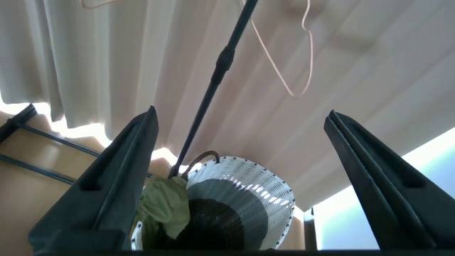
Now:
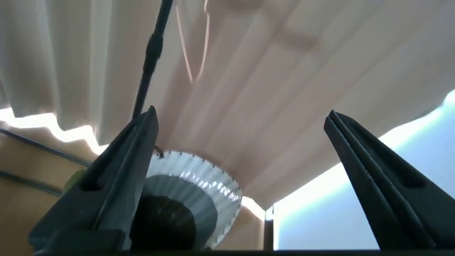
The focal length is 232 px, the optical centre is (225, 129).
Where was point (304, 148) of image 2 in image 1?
hidden
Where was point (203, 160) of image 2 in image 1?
[255, 163]
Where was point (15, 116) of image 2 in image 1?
[68, 127]
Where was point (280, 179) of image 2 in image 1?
[322, 180]
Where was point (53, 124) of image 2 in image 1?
[100, 134]
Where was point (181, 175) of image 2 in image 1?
[231, 178]
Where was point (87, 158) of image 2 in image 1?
hidden
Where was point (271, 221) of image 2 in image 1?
[311, 221]
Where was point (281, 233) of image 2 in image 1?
[325, 234]
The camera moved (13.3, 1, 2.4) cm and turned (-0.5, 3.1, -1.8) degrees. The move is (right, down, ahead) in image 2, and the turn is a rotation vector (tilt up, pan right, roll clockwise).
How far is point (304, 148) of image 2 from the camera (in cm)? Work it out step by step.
Match in image 1: hidden, so can't triangulate
Depth by eye ≈ 91.4 cm
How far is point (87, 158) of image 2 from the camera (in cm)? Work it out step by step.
Match in image 1: hidden, so can't triangulate
Depth by eye ≈ 101.1 cm
